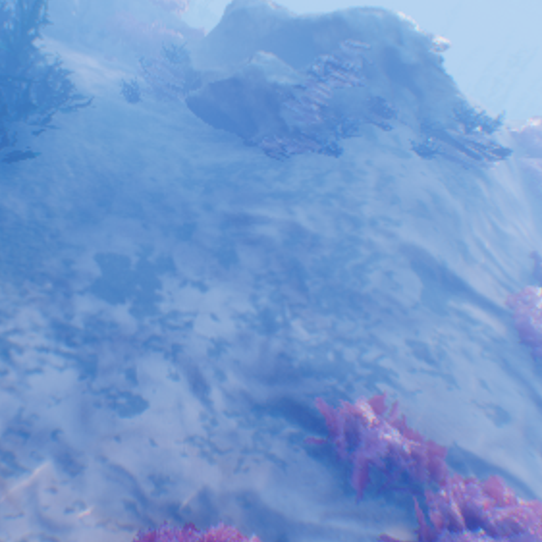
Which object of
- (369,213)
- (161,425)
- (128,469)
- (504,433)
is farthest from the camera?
(369,213)

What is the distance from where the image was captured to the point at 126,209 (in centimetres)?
1084

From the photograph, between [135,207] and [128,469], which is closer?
[128,469]

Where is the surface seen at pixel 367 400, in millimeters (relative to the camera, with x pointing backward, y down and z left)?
(-9042, 1667, -1215)

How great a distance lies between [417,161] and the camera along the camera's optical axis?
44.8 feet

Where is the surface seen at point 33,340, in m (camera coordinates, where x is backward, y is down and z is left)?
(-8.24, 0.93, 3.26)

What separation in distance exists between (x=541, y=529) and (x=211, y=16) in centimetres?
4183

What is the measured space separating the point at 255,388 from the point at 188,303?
171 cm

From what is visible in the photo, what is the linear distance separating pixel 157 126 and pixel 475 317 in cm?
769

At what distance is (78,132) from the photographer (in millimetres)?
12152

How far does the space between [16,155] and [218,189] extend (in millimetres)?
3856

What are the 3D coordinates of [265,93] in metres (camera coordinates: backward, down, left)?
(-13.13, -3.89, 0.16)

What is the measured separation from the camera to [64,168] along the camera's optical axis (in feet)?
35.7

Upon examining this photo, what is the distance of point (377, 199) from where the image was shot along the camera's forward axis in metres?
12.3

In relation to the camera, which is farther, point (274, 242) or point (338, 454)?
point (274, 242)

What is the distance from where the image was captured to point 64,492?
7093mm

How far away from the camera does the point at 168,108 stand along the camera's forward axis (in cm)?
1550

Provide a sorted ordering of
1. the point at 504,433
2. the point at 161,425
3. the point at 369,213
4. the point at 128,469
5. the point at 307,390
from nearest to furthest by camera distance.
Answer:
1. the point at 128,469
2. the point at 161,425
3. the point at 307,390
4. the point at 504,433
5. the point at 369,213

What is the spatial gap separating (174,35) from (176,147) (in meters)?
9.07

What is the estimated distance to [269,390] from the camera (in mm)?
9142

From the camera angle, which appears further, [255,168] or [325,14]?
[325,14]

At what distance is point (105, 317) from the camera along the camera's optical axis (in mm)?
9035

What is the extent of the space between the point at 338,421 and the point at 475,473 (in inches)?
81.5
